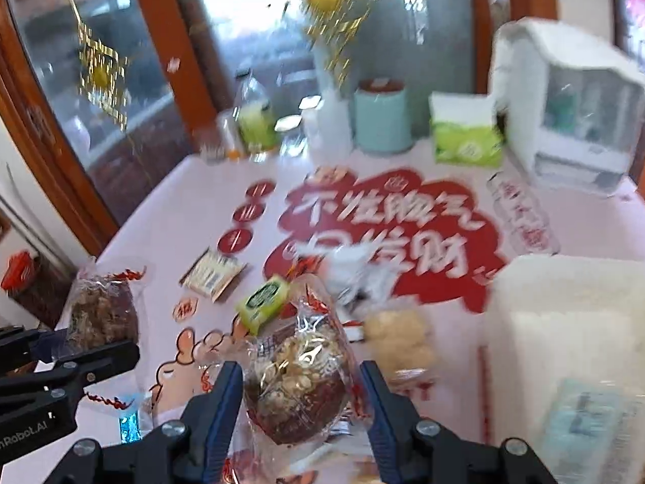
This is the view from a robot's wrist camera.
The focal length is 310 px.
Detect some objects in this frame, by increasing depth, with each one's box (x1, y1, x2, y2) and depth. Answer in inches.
1. small blue packet: [119, 409, 142, 443]; 10.4 in
2. green snack packet: [236, 275, 289, 336]; 13.4 in
3. green snack packet: [431, 121, 503, 168]; 17.9 in
4. teal canister: [354, 78, 413, 155]; 19.2 in
5. green beverage bottle: [234, 69, 279, 162]; 21.4 in

